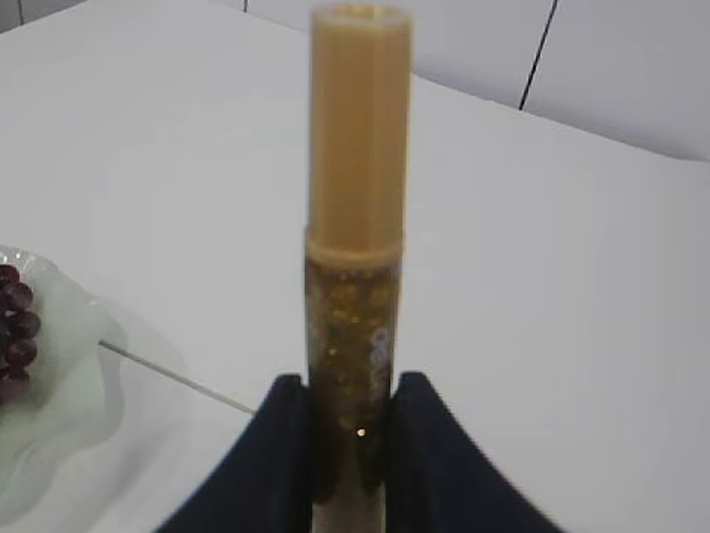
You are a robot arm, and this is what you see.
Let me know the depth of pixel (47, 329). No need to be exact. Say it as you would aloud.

forty-seven centimetres

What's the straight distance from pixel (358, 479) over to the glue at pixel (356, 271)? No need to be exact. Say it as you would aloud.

four centimetres

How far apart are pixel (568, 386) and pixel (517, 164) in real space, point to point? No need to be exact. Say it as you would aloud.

thirty-one centimetres

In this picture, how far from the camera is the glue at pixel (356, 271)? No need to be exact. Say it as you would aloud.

ten centimetres

